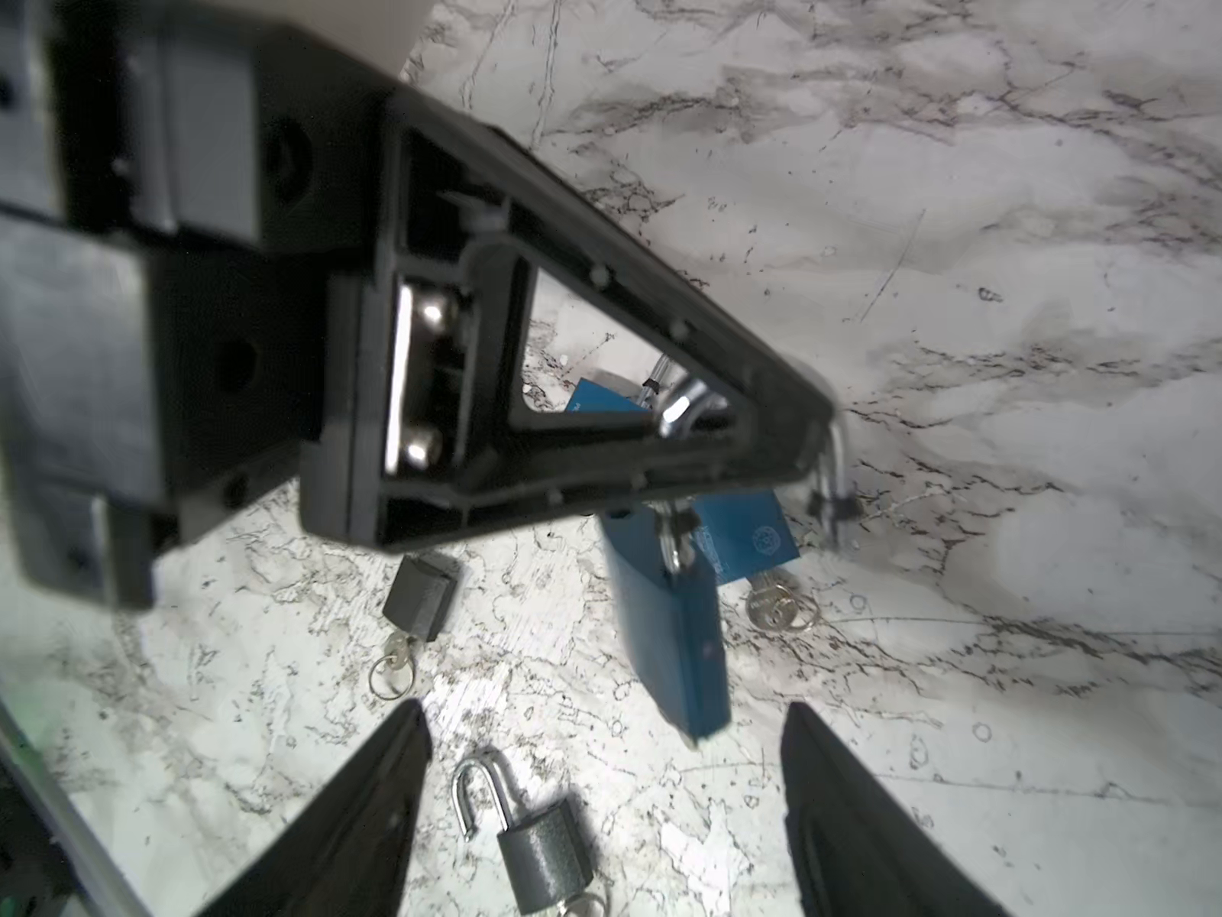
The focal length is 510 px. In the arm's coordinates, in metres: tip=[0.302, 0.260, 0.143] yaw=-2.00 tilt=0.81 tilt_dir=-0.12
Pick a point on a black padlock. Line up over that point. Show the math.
Black padlock: at (545, 851)
Going straight down, the gripper lands at: (697, 661)
Offset right in the image ≈ -0.061 m
Offset up in the image ≈ -0.066 m
Image right, in the arm's axes = (cos(yaw), sin(yaw)) = (cos(-2.00), sin(-2.00)) = (-0.416, -0.909)
Image up, in the arm's axes = (-sin(yaw), cos(yaw)) = (0.909, -0.416)
Move = offset right × image right + offset up × image up = -0.061 × (-0.416, -0.909) + (-0.066) × (0.909, -0.416) = (-0.035, 0.083) m
Target = tip + move = (0.302, 0.260) + (-0.035, 0.083) = (0.267, 0.343) m
Length of the move = √((-0.035)² + 0.083²) = 0.090 m
Already lined up (within 0.02 m)? 0.090 ≥ 0.02, so no
